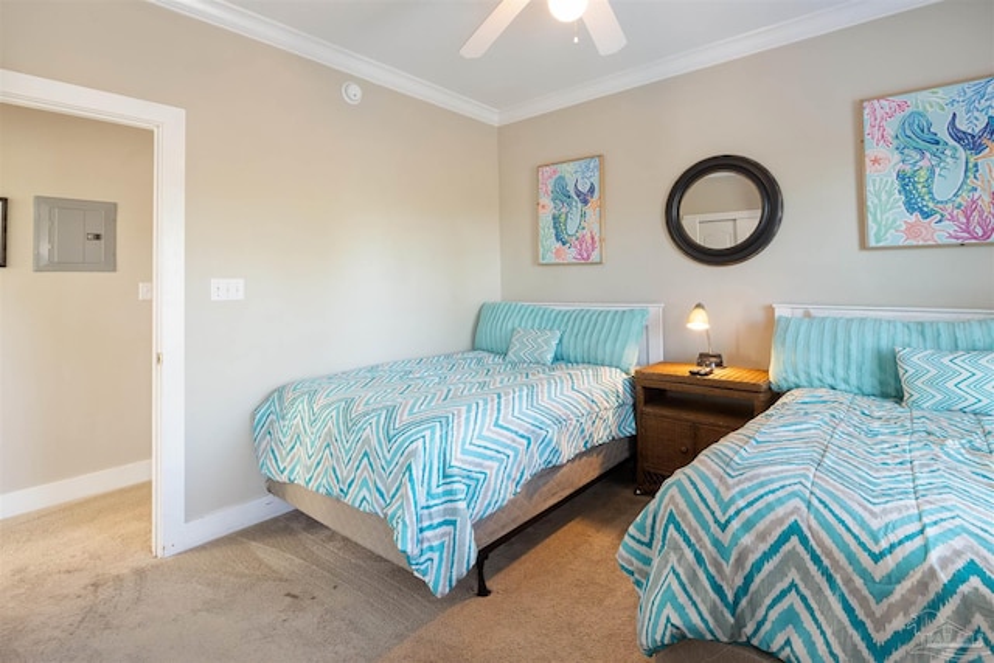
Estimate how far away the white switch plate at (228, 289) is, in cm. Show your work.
Edge pixels: (210, 289), (245, 289)
Actual size: about 17.9 cm
Size in the image = 245 - 210 = 35 px
Focal length: about 490 px
Depth = focal length * actual size / size in the image = 490 * 17.9 / 35 = 250.6 cm
